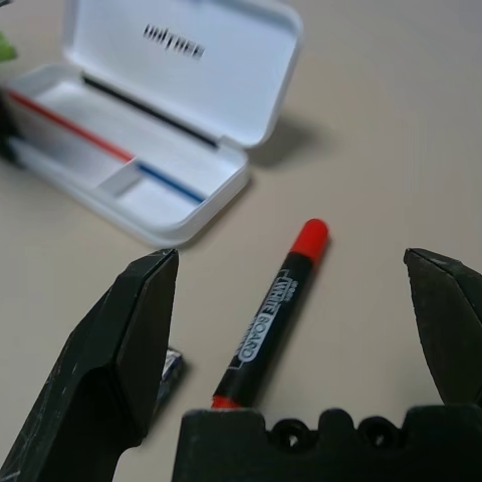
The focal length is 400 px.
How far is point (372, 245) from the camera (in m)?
0.242
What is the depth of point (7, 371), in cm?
18.5
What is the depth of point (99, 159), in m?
0.274
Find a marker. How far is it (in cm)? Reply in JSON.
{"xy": [238, 389], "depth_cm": 18.0}
